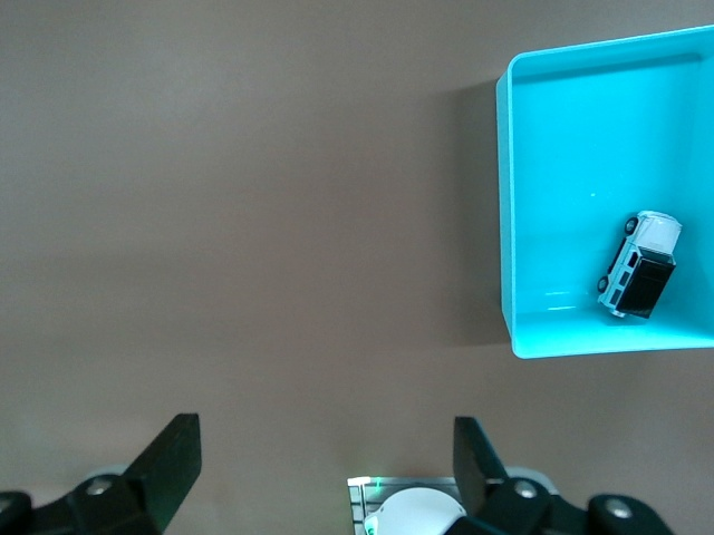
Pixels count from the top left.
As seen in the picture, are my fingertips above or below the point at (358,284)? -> The fingertips appear below the point at (358,284) in the picture.
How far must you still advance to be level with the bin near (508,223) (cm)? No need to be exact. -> 32 cm forward.
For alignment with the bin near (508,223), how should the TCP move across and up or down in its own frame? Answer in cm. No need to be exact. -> It's 18 cm to the right and 7 cm up.
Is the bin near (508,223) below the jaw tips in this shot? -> No.
